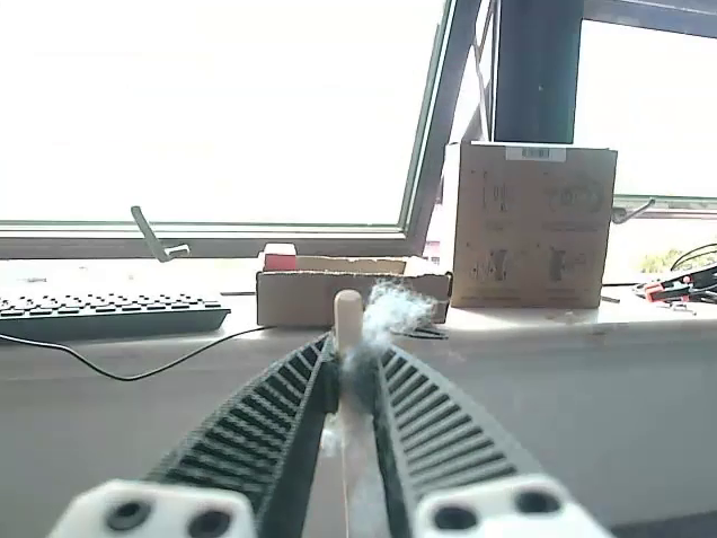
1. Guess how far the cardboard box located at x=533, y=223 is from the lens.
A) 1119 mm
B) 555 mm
B) 555 mm
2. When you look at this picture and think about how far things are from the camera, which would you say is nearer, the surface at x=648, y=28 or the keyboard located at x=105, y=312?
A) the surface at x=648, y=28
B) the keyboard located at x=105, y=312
B) the keyboard located at x=105, y=312
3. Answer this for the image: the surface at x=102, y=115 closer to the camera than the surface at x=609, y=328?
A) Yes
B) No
B) No
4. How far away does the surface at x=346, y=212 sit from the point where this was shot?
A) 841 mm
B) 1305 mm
A) 841 mm
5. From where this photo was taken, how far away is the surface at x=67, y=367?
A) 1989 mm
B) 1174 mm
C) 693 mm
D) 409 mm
D) 409 mm
